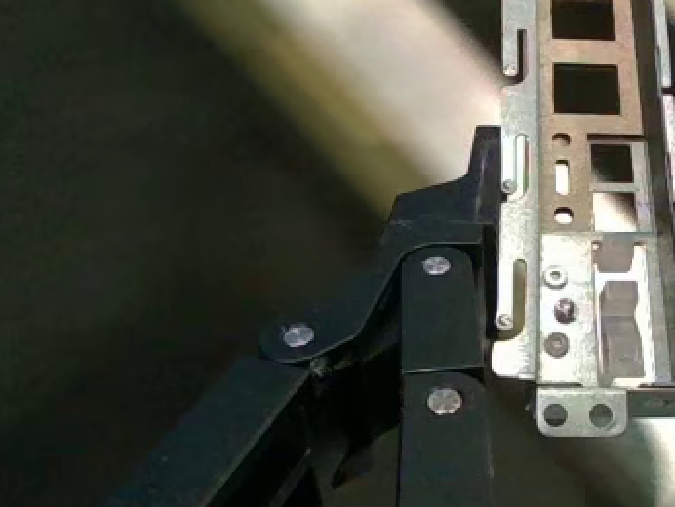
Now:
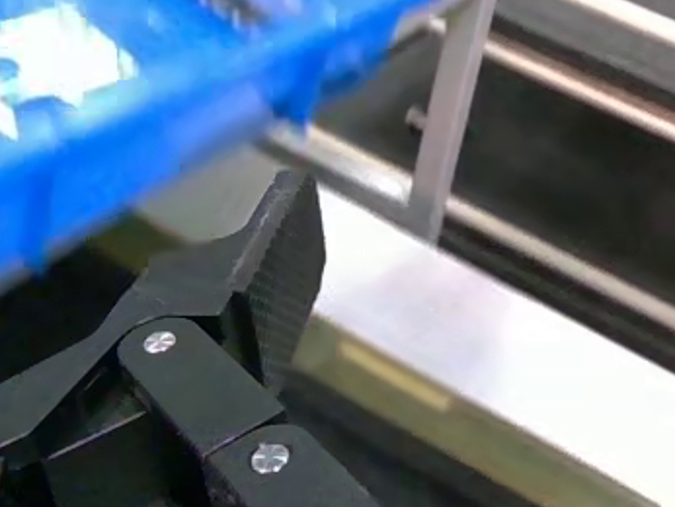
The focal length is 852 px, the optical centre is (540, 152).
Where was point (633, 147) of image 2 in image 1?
hidden
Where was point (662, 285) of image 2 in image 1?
hidden
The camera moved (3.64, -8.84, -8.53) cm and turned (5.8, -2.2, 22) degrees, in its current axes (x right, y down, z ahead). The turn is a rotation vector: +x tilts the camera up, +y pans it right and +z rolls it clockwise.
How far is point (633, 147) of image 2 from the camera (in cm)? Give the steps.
In image 1: hidden, so can't triangulate
Depth by eye ≈ 163.7 cm
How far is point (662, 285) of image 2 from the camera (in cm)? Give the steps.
In image 1: hidden, so can't triangulate
Depth by eye ≈ 134.5 cm
